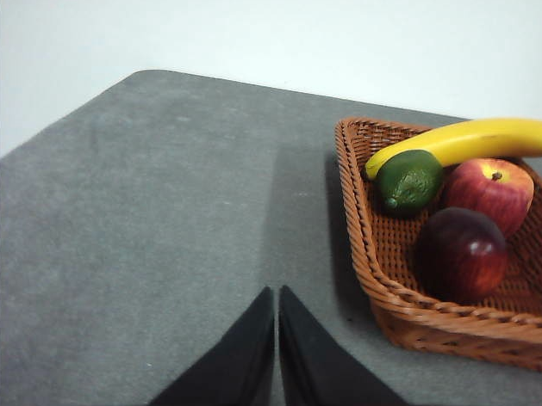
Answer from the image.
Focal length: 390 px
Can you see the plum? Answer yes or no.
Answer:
yes
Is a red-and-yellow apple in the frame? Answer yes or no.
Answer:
yes
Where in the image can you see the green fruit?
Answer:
column 408, row 180
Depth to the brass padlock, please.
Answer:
I don't see a brass padlock.
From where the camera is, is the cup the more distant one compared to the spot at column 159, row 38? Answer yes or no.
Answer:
I don't see any cup in this image.
